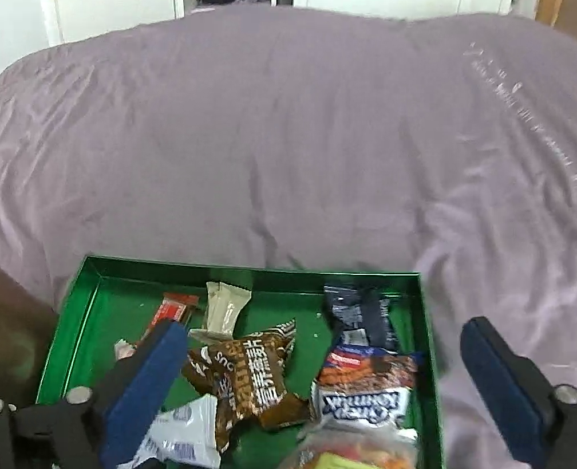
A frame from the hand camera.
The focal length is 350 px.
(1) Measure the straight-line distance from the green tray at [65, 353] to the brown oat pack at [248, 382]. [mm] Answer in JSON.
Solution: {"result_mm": 170}
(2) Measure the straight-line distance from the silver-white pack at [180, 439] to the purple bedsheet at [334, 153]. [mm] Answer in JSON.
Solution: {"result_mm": 326}
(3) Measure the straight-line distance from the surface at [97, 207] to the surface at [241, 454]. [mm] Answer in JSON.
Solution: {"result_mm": 287}
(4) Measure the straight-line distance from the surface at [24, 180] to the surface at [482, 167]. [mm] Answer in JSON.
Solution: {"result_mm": 603}
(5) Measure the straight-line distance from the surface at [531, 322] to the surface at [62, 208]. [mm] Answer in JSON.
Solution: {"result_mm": 493}
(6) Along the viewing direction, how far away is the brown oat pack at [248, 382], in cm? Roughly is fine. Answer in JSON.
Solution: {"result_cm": 21}
